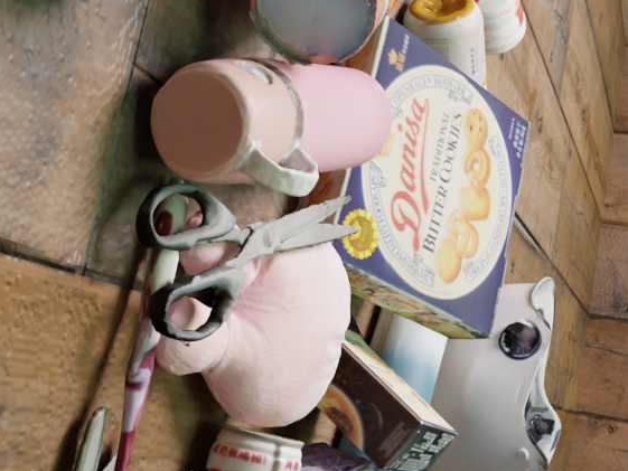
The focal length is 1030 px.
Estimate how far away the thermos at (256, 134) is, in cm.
56.5
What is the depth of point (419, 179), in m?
0.72
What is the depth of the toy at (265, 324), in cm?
57.8
